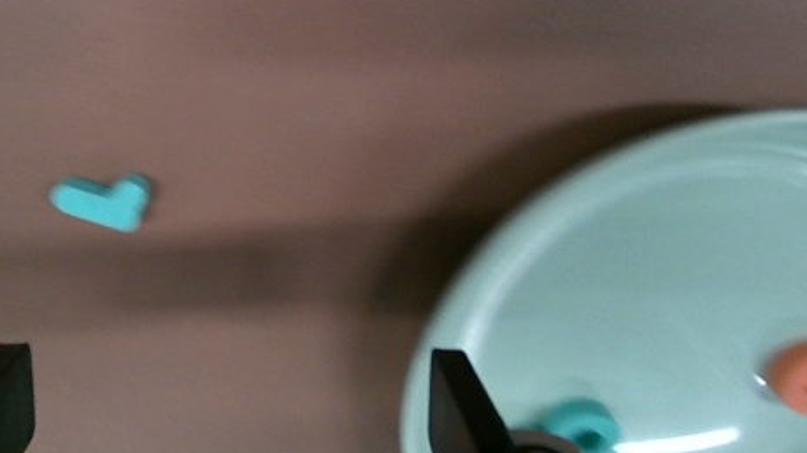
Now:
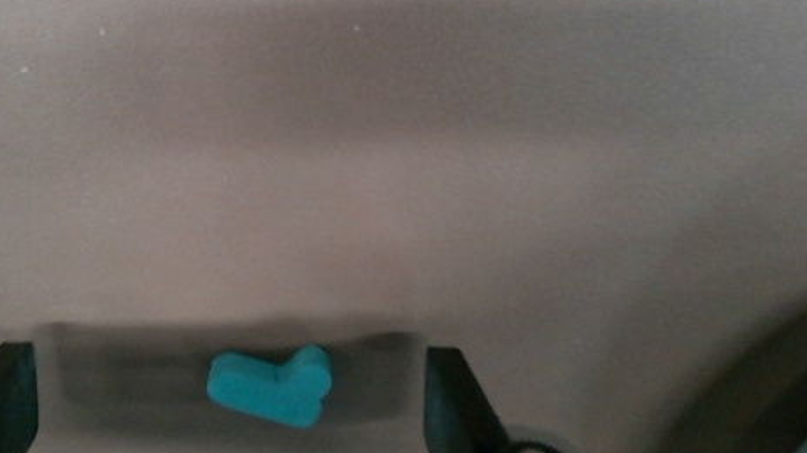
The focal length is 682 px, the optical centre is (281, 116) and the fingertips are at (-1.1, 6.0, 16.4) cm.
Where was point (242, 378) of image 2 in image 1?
[81, 193]
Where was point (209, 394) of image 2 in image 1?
[53, 202]
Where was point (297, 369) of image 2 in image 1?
[122, 189]
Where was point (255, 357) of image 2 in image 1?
[91, 180]
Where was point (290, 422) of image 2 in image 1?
[114, 226]
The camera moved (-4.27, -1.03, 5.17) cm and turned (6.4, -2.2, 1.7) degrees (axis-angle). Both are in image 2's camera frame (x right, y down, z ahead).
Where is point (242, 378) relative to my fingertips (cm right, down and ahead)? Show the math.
Match in image 1: (81, 193)
Lens distortion: small
Corrected for the turn = (81, 193) rotated by (-6.4, 2.2, -1.7) degrees = (109, 276)
Parallax in x = 109 - 242 = -133 px
Pixels from centre = 109 - 281 = -172 px
Depth = (focal length * move right - pixels from centre * move ahead) / parallax = (682 * (-4.27) - (-172) * 5.17) / (-133) = (-2912.14 - (-889.24)) / (-133) = -2022.9 / (-133) = 15.2 cm
Right of the camera = (x - centre x) * depth / focal length = (242 - 281) * 15.2 / 682 = -0.9 cm
Down from the camera = (y - centre y) * depth / focal length = (378 - 116) * 15.2 / 682 = 5.8 cm
Offset = (right, down, depth) - fingertips = (-0.9, 5.8, 15.2) - (-1.1, 6.0, 16.4) = (0.2, -0.2, -1.2) cm
Between the fingers? yes
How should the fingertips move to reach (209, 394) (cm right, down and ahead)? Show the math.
Match in image 1: (53, 202)
Lens distortion: small
Corrected for the turn = (53, 202) rotated by (-6.4, 2.2, -1.7) degrees = (81, 286)
Parallax in x = 81 - 209 = -128 px
Pixels from centre = 81 - 281 = -200 px
Depth = (focal length * move right - pixels from centre * move ahead) / parallax = (682 * (-4.27) - (-200) * 5.17) / (-128) = (-2912.14 - (-1034)) / (-128) = -1878.14 / (-128) = 14.7 cm
Right of the camera = (x - centre x) * depth / focal length = (209 - 281) * 14.7 / 682 = -1.6 cm
Down from the camera = (y - centre y) * depth / focal length = (394 - 116) * 14.7 / 682 = 6.0 cm
Offset = (right, down, depth) - fingertips = (-1.6, 6.0, 14.7) - (-1.1, 6.0, 16.4) = (-0.5, 0.0, -1.7) cm
Between the fingers? yes
